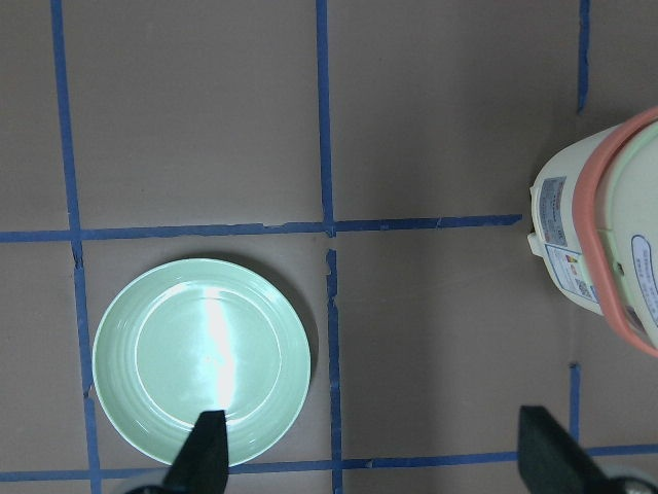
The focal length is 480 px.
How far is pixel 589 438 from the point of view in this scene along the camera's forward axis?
492mm

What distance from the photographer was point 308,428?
48.3cm

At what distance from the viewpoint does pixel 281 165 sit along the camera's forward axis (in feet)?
1.49

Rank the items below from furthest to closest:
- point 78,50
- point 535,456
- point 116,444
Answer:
point 116,444 > point 78,50 > point 535,456

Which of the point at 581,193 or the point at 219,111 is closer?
the point at 581,193

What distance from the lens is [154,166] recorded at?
0.45 metres

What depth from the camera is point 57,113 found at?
0.45 meters

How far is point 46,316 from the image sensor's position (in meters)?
0.46

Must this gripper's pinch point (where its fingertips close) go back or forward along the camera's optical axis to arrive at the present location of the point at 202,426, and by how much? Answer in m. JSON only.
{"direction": "back", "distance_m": 0.024}

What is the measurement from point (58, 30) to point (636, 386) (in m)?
0.67

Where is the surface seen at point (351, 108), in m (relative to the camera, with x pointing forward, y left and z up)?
(0.452, -0.017, 0.131)

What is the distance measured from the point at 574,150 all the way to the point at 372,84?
0.19 m

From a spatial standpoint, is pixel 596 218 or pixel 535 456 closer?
pixel 535 456

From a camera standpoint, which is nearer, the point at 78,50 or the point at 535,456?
the point at 535,456

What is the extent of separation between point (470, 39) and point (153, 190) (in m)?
0.33

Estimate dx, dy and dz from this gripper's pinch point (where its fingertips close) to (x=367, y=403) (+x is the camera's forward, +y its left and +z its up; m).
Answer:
(0.322, -0.023, -0.101)

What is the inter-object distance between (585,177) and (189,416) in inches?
16.20

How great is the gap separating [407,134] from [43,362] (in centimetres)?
42.1

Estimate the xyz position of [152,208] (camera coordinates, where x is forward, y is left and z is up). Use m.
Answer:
(0.456, 0.173, 0.036)

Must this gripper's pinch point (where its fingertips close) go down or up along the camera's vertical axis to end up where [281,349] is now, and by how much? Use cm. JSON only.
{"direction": "down", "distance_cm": 4.3}

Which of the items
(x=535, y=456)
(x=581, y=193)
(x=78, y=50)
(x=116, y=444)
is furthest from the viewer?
(x=116, y=444)

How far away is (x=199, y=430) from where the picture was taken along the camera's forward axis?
0.13 metres

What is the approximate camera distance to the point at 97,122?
1.465ft

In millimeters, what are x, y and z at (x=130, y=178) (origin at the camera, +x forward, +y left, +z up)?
(453, 194, 64)

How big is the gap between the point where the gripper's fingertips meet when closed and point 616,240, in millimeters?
243

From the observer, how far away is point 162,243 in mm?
460

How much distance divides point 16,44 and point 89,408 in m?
0.35
